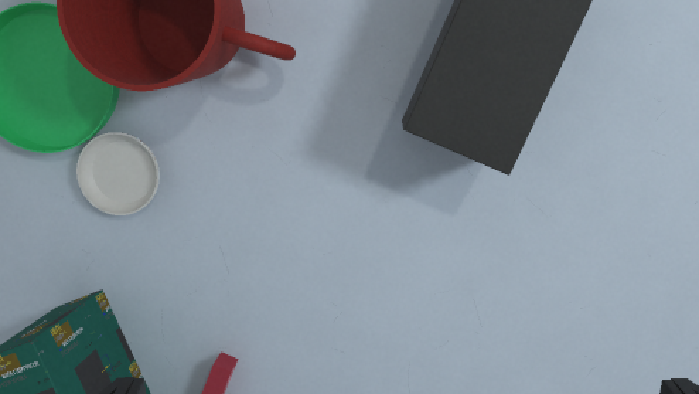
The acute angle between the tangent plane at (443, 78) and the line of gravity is 90 deg.
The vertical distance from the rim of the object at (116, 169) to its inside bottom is 0.9 cm.
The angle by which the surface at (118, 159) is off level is 0 deg.
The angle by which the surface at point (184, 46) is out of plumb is 90 deg.
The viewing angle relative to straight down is 12 deg.
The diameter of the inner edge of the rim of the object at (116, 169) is 6.0 cm.
